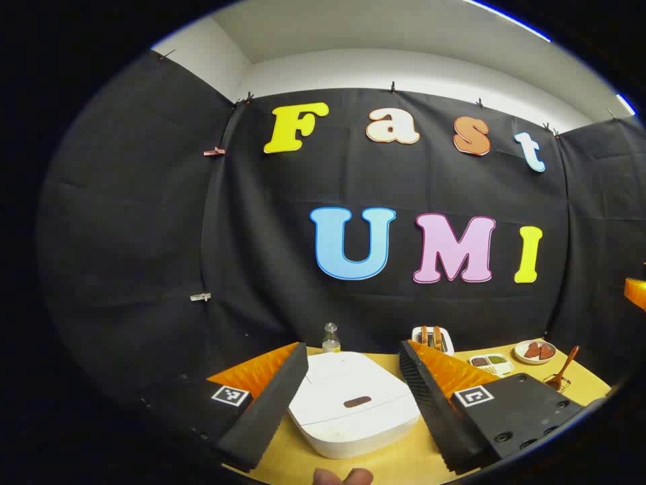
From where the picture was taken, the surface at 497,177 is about 65.0 centimeters away.
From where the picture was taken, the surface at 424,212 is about 75.9 centimeters away.
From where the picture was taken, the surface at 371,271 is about 78.9 centimeters away.
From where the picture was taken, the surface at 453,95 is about 69.6 centimeters away.
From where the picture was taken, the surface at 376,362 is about 67.9 centimeters away.
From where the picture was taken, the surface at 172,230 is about 72.0 centimeters away.
